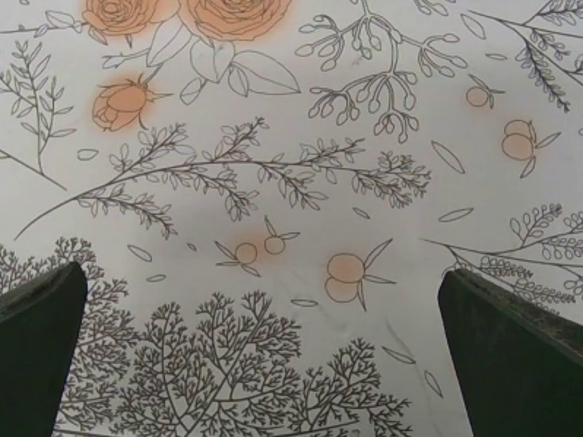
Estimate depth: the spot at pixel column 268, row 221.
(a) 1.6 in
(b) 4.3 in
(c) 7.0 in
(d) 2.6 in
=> c
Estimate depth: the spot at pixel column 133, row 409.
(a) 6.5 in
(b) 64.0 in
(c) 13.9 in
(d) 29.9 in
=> a
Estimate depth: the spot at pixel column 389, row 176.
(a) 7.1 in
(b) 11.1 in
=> a
